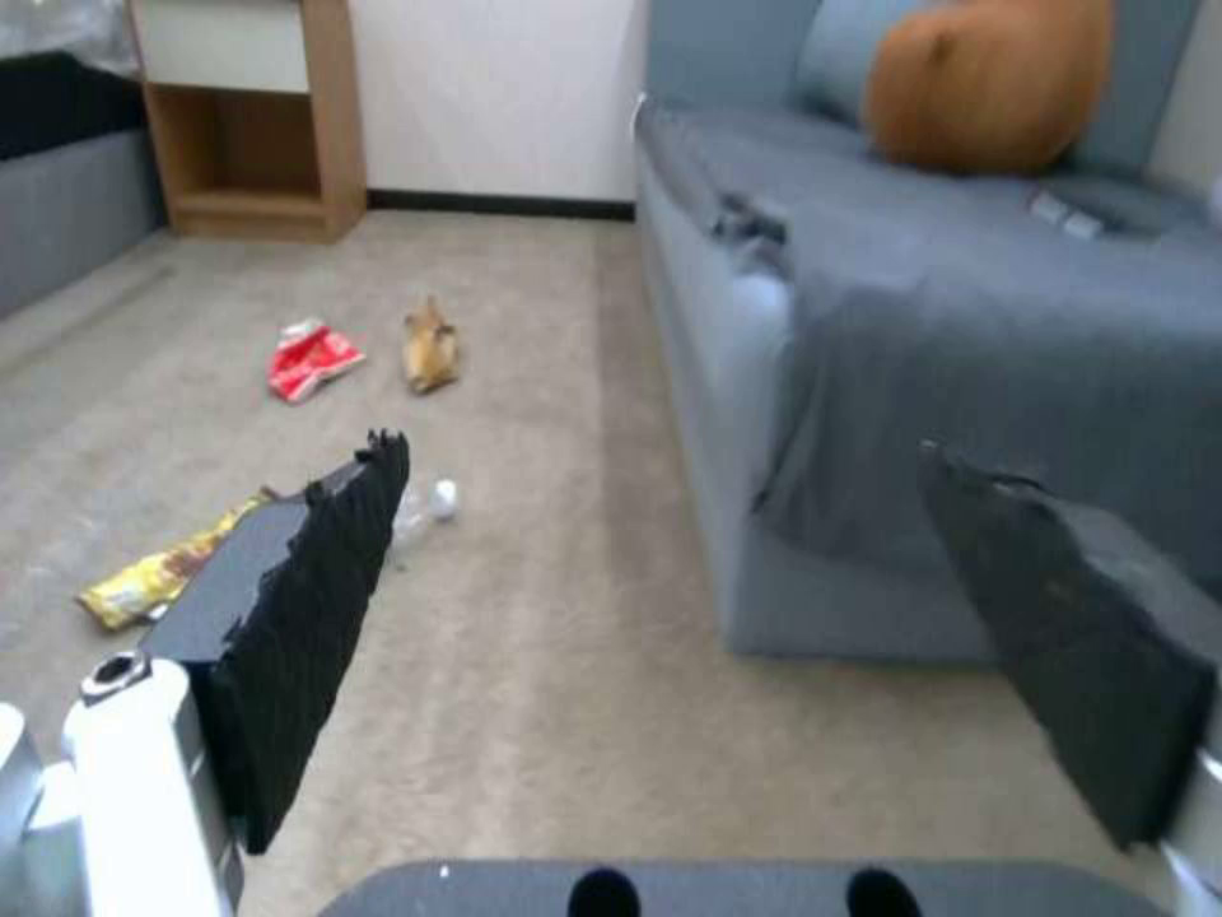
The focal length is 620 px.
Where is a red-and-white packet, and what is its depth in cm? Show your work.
Location: (316, 354)
Edge pixels: (268, 381), (340, 334)
Apparent size = sqrt((340 - 268)^2 + (381 - 334)^2) = 86 px
Real size ≈ 14.4 cm
Distance from the camera = focal length * real size / apparent size = 620 * 14.4 / 86 = 103.8 cm
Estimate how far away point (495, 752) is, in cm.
54.0
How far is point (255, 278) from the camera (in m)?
1.39
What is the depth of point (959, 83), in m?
0.84
